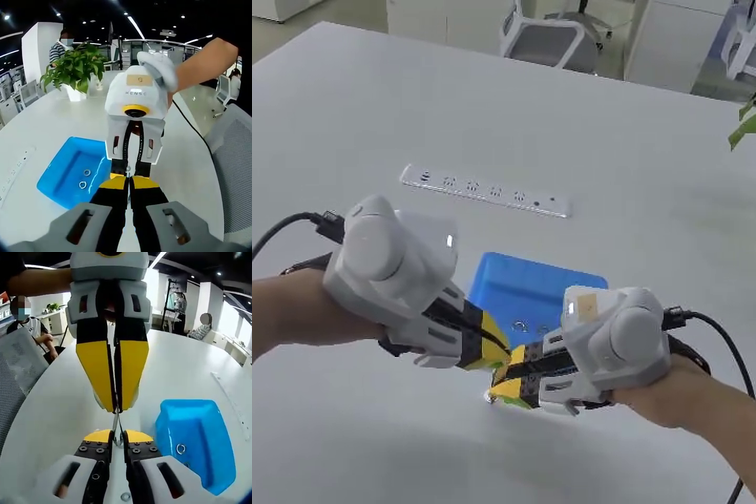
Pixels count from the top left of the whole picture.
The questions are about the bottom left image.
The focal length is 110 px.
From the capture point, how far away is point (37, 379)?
24.5 centimetres

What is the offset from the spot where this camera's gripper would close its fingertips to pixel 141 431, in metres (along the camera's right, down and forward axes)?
(0.029, 0.024, 0.042)

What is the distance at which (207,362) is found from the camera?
16.04 inches

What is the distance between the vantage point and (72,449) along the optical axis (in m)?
0.128

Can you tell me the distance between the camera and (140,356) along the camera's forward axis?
0.072 meters

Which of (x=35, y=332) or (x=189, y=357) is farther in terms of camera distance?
(x=35, y=332)

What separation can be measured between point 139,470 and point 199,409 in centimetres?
17.9

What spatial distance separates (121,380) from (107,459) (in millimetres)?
54

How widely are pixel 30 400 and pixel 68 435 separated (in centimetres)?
13.4

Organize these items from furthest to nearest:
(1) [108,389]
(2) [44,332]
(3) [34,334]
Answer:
(2) [44,332], (3) [34,334], (1) [108,389]

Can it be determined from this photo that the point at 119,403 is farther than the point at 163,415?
No

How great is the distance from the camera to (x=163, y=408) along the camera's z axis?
14.5 cm

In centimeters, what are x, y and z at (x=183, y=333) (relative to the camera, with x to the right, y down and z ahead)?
(120.7, -94.2, 197.9)

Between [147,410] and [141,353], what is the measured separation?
0.154 m

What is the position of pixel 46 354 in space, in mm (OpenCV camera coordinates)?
(-618, -188, 692)

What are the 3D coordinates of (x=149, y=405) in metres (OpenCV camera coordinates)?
(0.047, 0.054, 0.211)

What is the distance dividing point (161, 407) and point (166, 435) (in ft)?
0.135

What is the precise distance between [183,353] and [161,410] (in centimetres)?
38.2

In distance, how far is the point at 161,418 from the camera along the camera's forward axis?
0.152 meters

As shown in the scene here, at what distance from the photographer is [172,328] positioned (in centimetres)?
203.5

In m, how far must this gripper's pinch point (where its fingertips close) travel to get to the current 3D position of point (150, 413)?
0.087

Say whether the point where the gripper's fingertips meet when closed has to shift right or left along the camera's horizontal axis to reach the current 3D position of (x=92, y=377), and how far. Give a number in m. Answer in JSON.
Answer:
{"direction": "left", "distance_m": 0.017}

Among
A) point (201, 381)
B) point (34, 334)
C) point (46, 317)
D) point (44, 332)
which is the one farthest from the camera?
point (46, 317)

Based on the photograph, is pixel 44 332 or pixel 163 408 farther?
pixel 44 332

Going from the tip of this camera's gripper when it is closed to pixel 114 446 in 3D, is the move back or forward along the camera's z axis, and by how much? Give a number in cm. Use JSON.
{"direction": "forward", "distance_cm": 2.0}

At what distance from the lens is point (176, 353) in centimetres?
41.8

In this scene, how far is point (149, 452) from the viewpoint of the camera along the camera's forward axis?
67 mm
